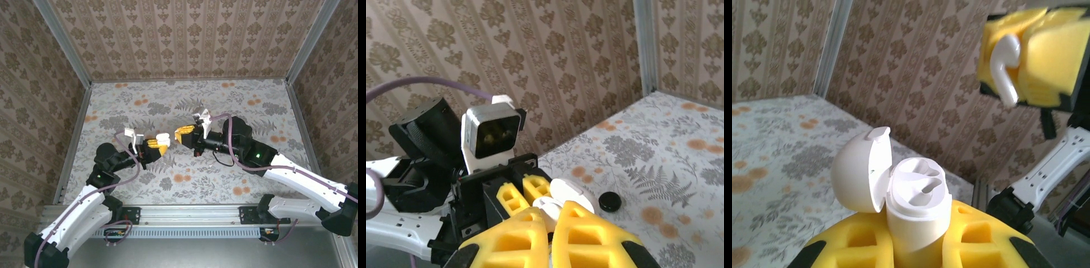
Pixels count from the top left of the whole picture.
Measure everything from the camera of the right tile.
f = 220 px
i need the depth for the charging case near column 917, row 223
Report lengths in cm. approximately 6.0 centimetres
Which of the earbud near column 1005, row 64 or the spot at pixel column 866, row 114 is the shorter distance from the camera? the earbud near column 1005, row 64
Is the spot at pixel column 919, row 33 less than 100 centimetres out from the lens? yes
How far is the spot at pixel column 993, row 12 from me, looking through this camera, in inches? approximately 26.1 inches
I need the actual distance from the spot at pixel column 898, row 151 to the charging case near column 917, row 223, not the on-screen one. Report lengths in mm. approximately 683 millimetres
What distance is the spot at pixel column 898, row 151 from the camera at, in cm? approximately 74.1 centimetres
